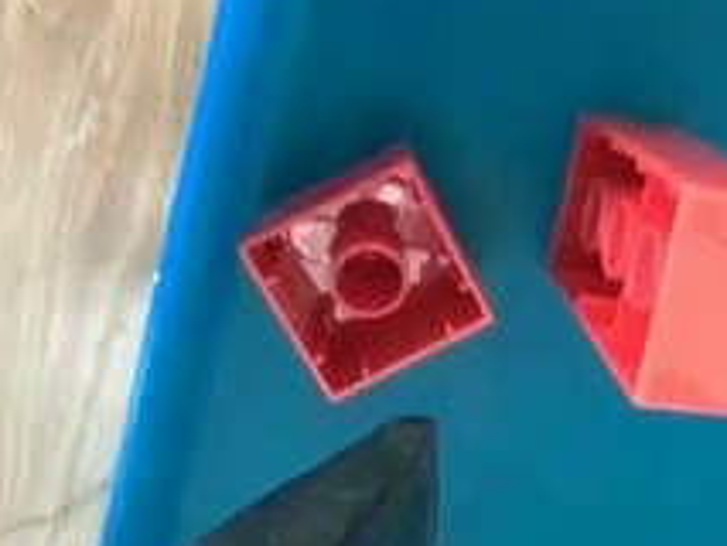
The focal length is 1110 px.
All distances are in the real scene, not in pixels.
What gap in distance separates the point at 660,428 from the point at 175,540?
100 mm

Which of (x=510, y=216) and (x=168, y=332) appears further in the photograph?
(x=510, y=216)

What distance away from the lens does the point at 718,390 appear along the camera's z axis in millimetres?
148

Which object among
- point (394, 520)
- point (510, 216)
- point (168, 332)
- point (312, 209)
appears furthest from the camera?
point (510, 216)

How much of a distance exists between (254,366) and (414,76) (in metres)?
0.06

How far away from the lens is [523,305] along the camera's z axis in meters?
0.22

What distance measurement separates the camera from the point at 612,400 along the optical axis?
0.736 feet

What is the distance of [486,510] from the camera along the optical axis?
23.1 centimetres

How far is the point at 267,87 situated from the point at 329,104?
0.01 m

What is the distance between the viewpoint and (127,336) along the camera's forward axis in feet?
0.71

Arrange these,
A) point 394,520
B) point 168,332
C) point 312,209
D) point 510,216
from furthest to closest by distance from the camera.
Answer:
point 510,216 → point 312,209 → point 168,332 → point 394,520

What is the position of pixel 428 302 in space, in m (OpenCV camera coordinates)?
(0.012, 0.005, 0.193)

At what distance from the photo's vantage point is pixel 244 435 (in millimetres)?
224

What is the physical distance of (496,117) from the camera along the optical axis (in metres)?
0.21

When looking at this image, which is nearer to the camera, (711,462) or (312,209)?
(312,209)

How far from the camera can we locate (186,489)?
22.6 cm

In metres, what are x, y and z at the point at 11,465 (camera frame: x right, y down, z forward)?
(-0.064, 0.036, 0.225)

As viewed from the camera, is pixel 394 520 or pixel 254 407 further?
pixel 254 407

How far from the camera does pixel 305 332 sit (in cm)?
19.1

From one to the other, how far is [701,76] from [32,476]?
0.486 feet

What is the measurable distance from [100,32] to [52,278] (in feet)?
0.15

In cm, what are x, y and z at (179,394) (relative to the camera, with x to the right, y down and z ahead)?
(-3.3, 2.2, 21.5)

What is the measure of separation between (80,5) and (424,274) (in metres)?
0.07
